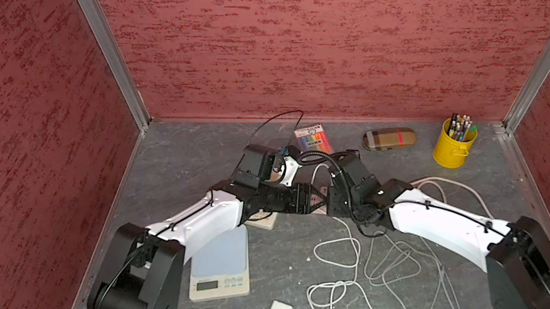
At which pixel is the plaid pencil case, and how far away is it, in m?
(396, 138), 1.145 m
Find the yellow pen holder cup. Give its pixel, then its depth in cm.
(455, 137), 102.2 cm
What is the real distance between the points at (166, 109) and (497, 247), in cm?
106.5
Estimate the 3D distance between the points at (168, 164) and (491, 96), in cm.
100.5
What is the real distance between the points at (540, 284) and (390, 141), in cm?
68.6
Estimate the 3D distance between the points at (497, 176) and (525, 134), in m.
0.212
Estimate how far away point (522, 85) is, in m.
1.162
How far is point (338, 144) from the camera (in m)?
1.170
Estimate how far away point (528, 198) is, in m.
1.100
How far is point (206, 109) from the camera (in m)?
1.239
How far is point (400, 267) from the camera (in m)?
0.929
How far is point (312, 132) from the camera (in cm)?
118.8
